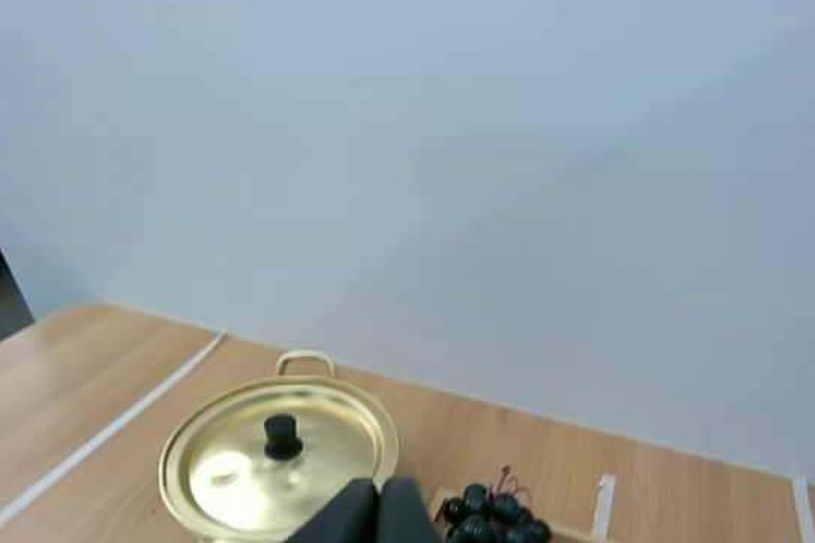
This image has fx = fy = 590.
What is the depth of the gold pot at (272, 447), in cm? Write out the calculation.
Physical size ≈ 18.0 cm
Edge pixels: (176, 519), (370, 396)
Size in the image = sqrt((370 - 176)^2 + (519 - 396)^2) = 230 px
Distance = focal length * physical size / size in the image = 590 * 18.0 / 230 = 46.2 cm
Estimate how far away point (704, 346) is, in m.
0.48
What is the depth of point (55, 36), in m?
0.54
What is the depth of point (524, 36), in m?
0.41
